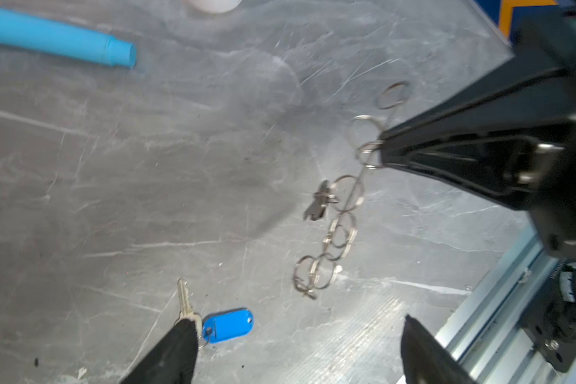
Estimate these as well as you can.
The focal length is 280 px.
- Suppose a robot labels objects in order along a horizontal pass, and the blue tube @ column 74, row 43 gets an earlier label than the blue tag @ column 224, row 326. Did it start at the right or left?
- Left.
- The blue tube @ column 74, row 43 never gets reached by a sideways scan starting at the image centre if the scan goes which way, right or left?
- Right.
